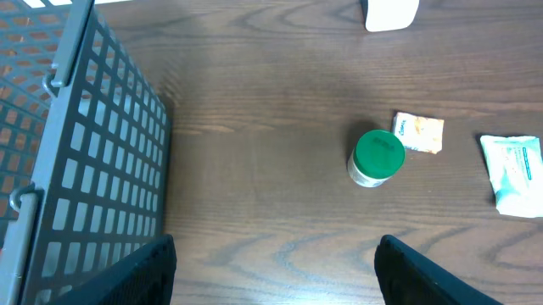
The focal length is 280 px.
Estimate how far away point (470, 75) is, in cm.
48.6
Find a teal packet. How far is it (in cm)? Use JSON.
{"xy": [513, 152], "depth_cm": 41.8}
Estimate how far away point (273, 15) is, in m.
0.57
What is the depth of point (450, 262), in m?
0.40
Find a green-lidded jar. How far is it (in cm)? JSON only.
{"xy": [377, 156], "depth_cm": 37.1}
